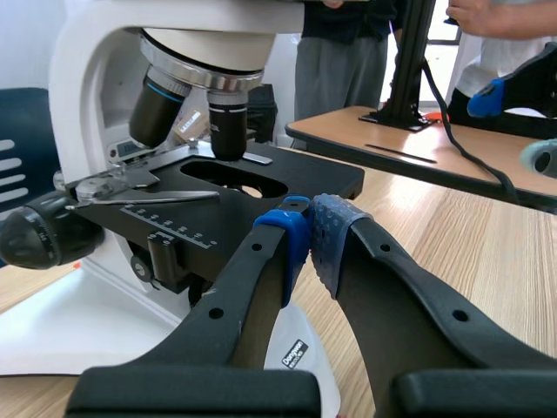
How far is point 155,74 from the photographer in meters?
0.171

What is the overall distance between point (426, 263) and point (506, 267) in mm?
104

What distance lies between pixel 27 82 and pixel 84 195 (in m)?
1.804

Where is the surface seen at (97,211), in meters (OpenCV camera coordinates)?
(-0.098, -0.002, 0.182)

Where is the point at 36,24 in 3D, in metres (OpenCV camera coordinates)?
(-1.071, -0.833, 1.482)

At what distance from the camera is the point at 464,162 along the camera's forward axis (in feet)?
2.562

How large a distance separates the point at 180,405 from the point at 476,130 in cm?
123.4

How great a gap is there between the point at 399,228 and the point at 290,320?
312mm

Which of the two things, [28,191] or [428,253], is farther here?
[28,191]

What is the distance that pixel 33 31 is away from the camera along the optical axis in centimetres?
148.1

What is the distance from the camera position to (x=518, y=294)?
39.8 cm

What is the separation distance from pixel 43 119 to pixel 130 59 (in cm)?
98.2

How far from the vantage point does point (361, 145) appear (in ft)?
2.797

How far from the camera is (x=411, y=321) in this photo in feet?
0.252

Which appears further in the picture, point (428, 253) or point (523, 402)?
point (428, 253)

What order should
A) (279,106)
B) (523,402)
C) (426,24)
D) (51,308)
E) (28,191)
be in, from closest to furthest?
1. (523,402)
2. (51,308)
3. (426,24)
4. (28,191)
5. (279,106)

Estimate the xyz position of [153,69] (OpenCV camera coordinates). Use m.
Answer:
(-0.064, -0.074, 0.171)

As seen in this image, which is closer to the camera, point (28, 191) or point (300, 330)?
point (300, 330)

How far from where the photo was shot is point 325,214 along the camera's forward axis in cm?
12.2

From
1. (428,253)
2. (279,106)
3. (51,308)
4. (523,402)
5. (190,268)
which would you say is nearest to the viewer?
(523,402)

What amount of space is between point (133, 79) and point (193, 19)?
13.7 centimetres

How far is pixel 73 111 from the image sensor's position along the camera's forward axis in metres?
0.219

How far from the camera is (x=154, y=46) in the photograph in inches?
6.35
